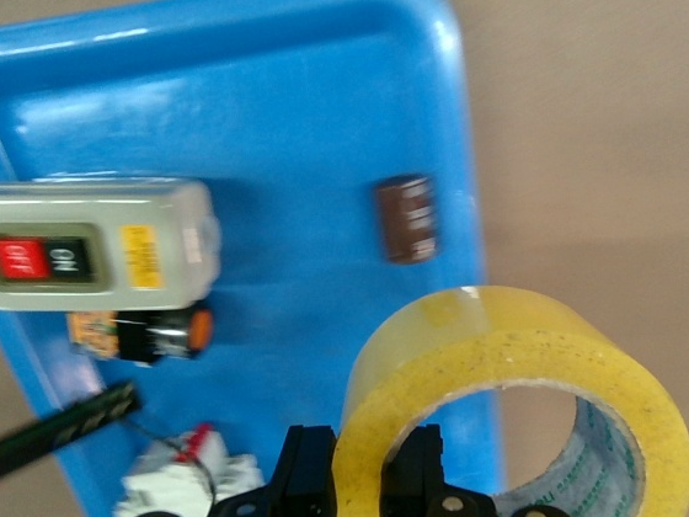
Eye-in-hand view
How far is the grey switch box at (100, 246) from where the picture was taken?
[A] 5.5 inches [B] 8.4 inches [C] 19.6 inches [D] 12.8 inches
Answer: B
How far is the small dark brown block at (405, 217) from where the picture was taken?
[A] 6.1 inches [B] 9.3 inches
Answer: B
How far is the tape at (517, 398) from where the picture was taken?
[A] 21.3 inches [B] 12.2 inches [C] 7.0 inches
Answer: B
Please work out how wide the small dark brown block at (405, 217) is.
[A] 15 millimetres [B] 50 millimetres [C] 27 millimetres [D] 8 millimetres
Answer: C
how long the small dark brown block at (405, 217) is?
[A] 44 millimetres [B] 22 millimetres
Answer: A
